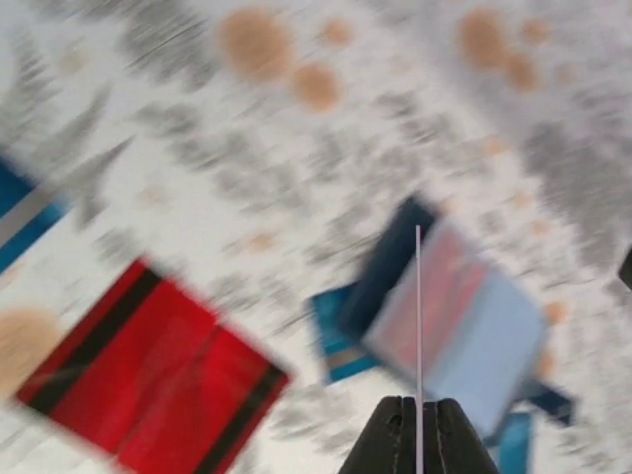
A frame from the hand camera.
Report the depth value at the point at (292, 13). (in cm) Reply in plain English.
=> In this image, the depth of the point at (292, 13) is roughly 33.8 cm.
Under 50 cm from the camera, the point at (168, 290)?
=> yes
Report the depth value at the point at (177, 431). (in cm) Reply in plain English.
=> The camera is separated from the point at (177, 431) by 30.4 cm.
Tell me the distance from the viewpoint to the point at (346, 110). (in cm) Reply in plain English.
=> The distance from the camera to the point at (346, 110) is 35.0 cm.
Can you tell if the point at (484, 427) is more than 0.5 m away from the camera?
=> no
